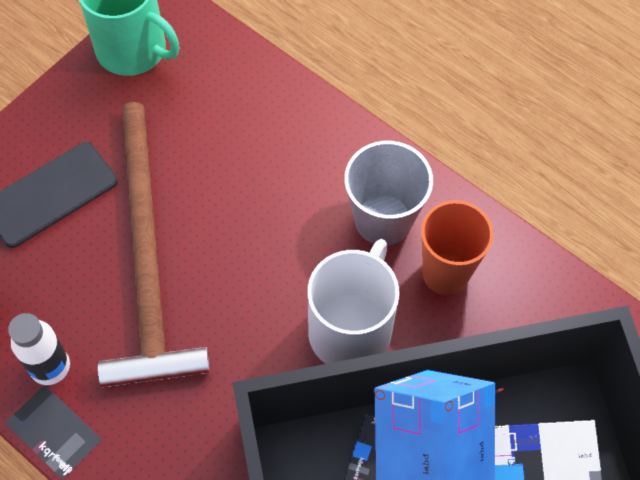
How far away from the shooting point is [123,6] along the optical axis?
1284mm

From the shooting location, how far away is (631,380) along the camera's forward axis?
1011 millimetres

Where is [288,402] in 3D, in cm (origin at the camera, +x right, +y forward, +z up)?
(-3.0, 103.3, -15.6)

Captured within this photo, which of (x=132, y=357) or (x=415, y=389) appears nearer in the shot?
(x=415, y=389)

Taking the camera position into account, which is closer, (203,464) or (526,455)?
(526,455)

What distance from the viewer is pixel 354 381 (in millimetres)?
1016

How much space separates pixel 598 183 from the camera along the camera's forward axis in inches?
83.33

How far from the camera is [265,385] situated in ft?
3.223

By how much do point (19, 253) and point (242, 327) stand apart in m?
0.260

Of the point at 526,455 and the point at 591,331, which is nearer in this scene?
the point at 526,455

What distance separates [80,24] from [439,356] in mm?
1525

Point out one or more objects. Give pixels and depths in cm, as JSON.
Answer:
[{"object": "card", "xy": [53, 431], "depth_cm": 108.4}, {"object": "mug", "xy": [128, 34], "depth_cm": 120.4}]

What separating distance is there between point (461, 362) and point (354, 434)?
0.137m

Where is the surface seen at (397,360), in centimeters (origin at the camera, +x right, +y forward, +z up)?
(7.2, 99.3, -11.1)

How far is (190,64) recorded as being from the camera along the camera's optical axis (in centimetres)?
128.0

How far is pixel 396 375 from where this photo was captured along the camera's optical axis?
40.41 inches

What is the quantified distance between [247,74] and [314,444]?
0.454 m

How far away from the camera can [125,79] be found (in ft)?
4.168
